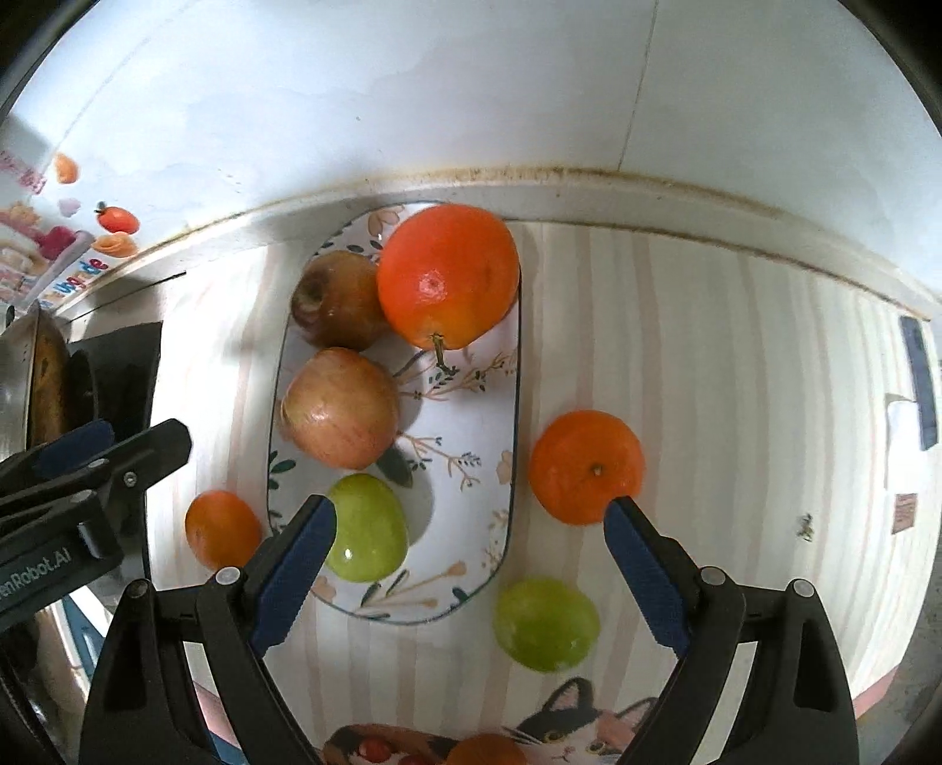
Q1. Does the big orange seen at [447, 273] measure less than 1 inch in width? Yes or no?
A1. no

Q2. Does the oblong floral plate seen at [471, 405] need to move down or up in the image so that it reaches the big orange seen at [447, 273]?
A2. up

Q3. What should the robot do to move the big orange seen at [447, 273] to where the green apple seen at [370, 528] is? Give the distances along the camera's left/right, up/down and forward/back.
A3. 1.5 inches to the left, 4.9 inches down and 0.2 inches forward

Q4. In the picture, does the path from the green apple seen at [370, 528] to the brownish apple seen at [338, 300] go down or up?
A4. up

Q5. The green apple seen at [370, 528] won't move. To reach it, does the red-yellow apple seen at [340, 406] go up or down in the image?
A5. down

